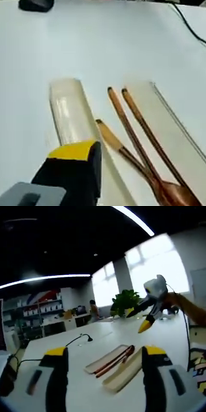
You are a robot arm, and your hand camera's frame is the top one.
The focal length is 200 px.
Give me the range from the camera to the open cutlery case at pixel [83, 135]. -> It's 0.284 metres away.
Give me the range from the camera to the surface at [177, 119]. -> It's 0.316 metres away.
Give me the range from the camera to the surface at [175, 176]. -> It's 0.255 metres away.
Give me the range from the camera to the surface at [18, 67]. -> It's 0.345 metres away.
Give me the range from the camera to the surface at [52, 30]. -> It's 0.427 metres away.
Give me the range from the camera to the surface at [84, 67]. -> It's 0.371 metres away.
